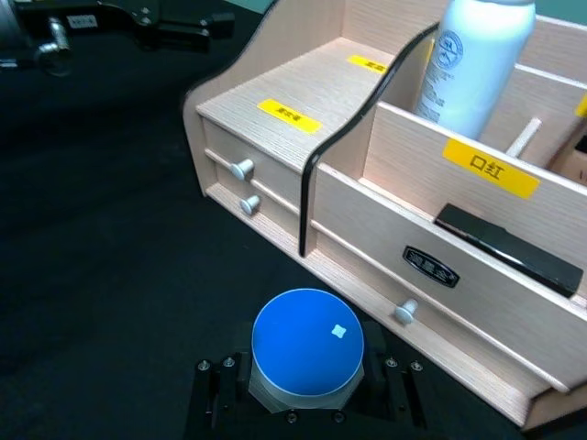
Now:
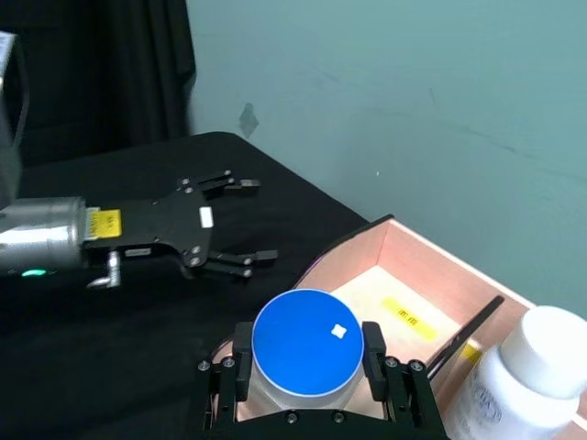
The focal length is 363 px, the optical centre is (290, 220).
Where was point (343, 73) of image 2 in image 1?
out of view
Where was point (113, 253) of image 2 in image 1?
[54, 20]
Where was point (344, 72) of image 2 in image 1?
out of view
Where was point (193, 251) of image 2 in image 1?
[143, 11]
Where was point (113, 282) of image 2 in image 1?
[61, 45]
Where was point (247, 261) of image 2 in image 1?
[202, 22]
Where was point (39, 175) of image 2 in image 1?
out of view
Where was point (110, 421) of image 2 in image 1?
[100, 209]
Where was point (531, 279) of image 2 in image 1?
hidden
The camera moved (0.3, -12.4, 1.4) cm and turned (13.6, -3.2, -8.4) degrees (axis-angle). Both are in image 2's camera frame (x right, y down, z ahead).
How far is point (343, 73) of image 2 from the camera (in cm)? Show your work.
In image 1: out of view, so can't triangulate
Depth by eye ≈ 52.4 cm
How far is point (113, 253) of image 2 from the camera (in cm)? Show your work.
In image 1: (54, 20)
Lens distortion: small
Corrected for the turn = (54, 20) rotated by (-13.6, 3.2, 8.4) degrees = (125, 99)
Disparity in y = 99 - 253 = -154 px
Pixels from centre = 99 - 220 = -121 px
Depth = (focal length × move down - pixels from centre × move ahead) / disparity = (363 × (-12.4) - (-121) × 1.4) / (-154) = (-4501.2 - (-169.4)) / (-154) = -4331.8 / (-154) = 28.1 cm
